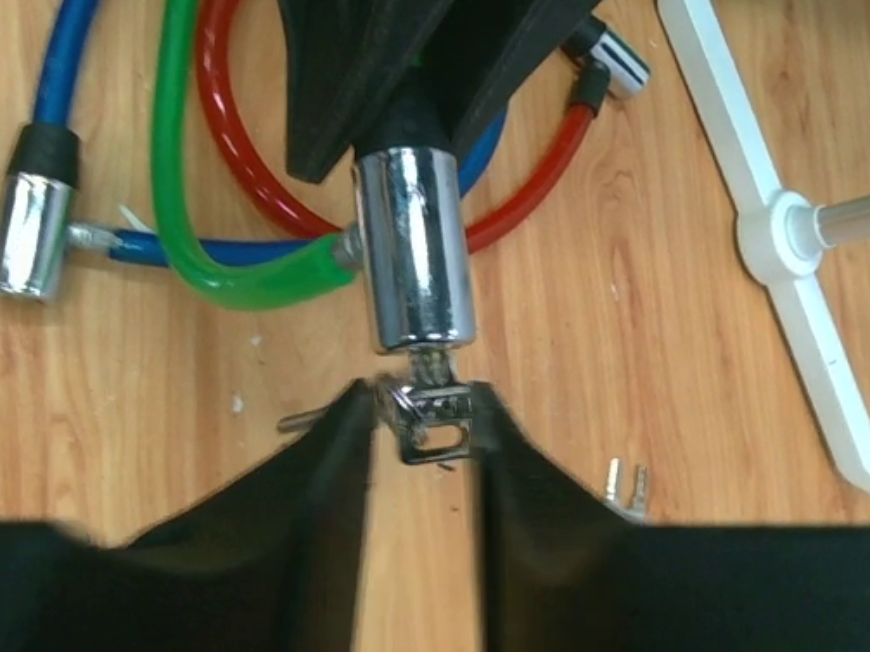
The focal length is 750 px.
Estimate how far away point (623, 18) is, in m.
0.450
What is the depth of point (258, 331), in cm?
30.0
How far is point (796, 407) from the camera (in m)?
0.497
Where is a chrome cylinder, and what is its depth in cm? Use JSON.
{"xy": [35, 213], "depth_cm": 24.1}
